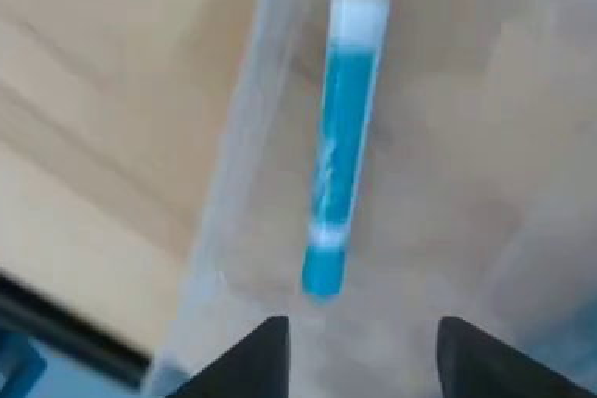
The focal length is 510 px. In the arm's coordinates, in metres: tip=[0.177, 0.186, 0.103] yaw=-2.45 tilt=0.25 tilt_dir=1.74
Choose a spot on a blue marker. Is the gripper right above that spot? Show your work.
Blue marker: pixel (339, 143)
Spot straight below the gripper: (387, 150)
Offset right in the image ≈ -0.016 m
Offset up in the image ≈ 0.012 m
Image right, in the arm's axes = (cos(yaw), sin(yaw)) = (cos(-2.45), sin(-2.45)) = (-0.770, -0.638)
Image up, in the arm's axes = (-sin(yaw), cos(yaw)) = (0.638, -0.770)
Move = offset right × image right + offset up × image up = -0.016 × (-0.770, -0.638) + 0.012 × (0.638, -0.770) = (0.020, 0.001) m
Goal = tip + move = (0.177, 0.186) + (0.020, 0.001) = (0.197, 0.187) m
Distance to move = √(0.020² + 0.001²) = 0.02002 m
Lined up (within 0.02 m)? 0.02002 ≥ 0.02, so no
